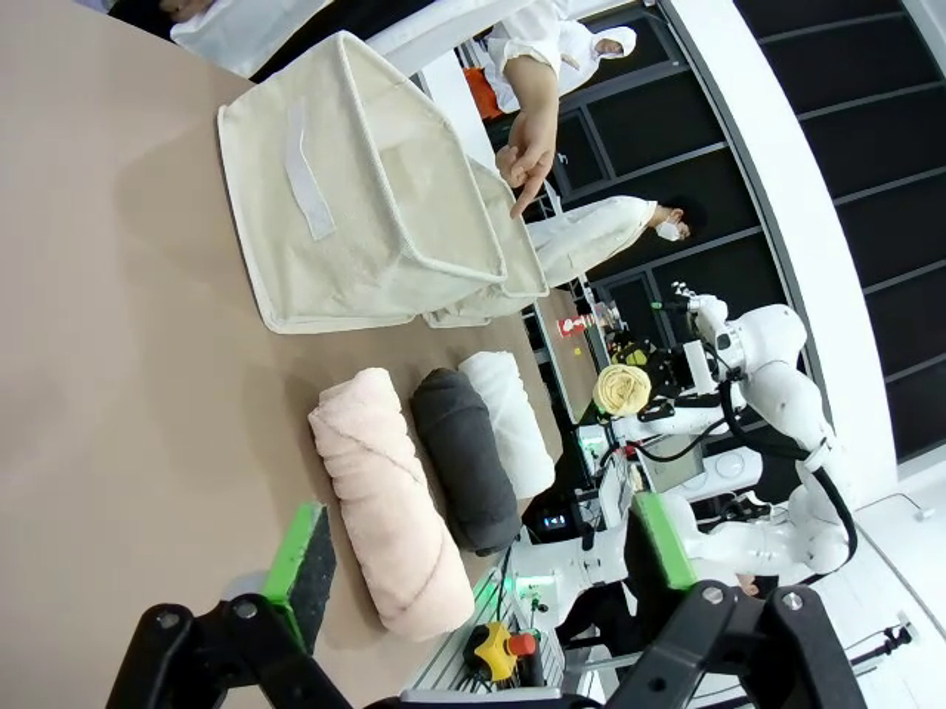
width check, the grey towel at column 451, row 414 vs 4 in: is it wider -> no
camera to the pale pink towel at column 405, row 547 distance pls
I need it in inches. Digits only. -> 15
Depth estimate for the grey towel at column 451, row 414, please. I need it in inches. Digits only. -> 22
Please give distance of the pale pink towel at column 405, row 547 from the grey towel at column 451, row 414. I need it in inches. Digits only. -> 8
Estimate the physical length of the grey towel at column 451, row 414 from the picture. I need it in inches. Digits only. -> 8
